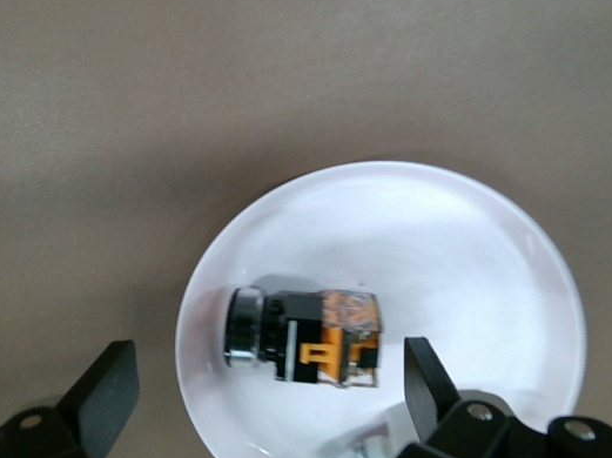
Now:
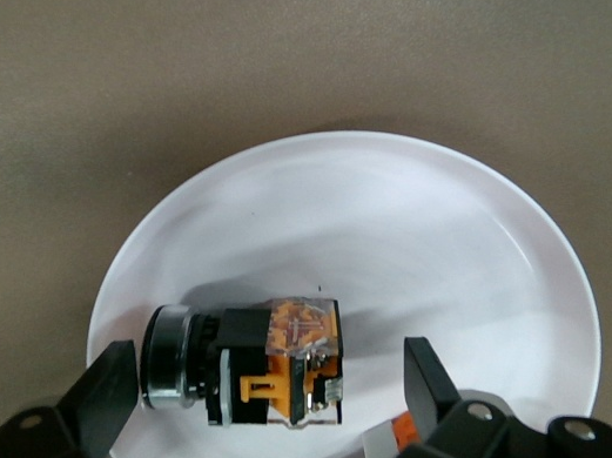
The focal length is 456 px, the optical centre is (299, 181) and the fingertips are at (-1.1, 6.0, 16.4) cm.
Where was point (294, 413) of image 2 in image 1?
[341, 376]
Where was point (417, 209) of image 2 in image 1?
[441, 225]
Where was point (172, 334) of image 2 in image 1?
[248, 309]
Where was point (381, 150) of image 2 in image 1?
[415, 177]
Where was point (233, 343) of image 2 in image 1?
[298, 316]
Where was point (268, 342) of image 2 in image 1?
[323, 318]
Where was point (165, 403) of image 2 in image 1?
[240, 362]
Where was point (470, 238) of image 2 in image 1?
[482, 251]
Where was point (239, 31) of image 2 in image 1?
[314, 81]
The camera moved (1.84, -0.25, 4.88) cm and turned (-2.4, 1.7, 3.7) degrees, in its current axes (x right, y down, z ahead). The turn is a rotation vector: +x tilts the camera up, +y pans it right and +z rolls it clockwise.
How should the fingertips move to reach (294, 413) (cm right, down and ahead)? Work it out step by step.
In image 1: (341, 376)
Lens distortion: small
With the camera's turn undone = (341, 376) rotated by (2.4, -1.7, -3.7) degrees = (338, 351)
Parallax in y = 351 - 413 = -62 px
Pixels from centre = 351 - 181 = 170 px
Depth = (focal length * move down - pixels from centre * move ahead) / parallax = (456 * (-0.25) - 170 * 4.88) / (-62) = (-114 - 829.6) / (-62) = -943.6 / (-62) = 15.2 cm
Right of the camera = (x - centre x) * depth / focal length = (294 - 299) * 15.2 / 456 = -0.2 cm
Down from the camera = (y - centre y) * depth / focal length = (413 - 181) * 15.2 / 456 = 7.7 cm
Offset = (right, down, depth) - fingertips = (-0.2, 7.7, 15.2) - (-1.1, 6.0, 16.4) = (0.9, 1.7, -1.2) cm
Would closing now pinch that exact spot? maybe
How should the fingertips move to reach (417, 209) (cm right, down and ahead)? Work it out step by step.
In image 1: (441, 225)
Lens distortion: small
With the camera's turn undone = (441, 225) rotated by (2.4, -1.7, -3.7) degrees = (428, 197)
Parallax in y = 197 - 209 = -12 px
Pixels from centre = 197 - 181 = 16 px
Depth = (focal length * move down - pixels from centre * move ahead) / parallax = (456 * (-0.25) - 16 * 4.88) / (-12) = (-114 - 78.08) / (-12) = -192.08 / (-12) = 16.0 cm
Right of the camera = (x - centre x) * depth / focal length = (417 - 299) * 16.0 / 456 = 4.1 cm
Down from the camera = (y - centre y) * depth / focal length = (209 - 181) * 16.0 / 456 = 1.0 cm
Offset = (right, down, depth) - fingertips = (4.1, 1.0, 16.0) - (-1.1, 6.0, 16.4) = (5.2, -5.0, -0.4) cm
Would closing now pinch that exact spot? no
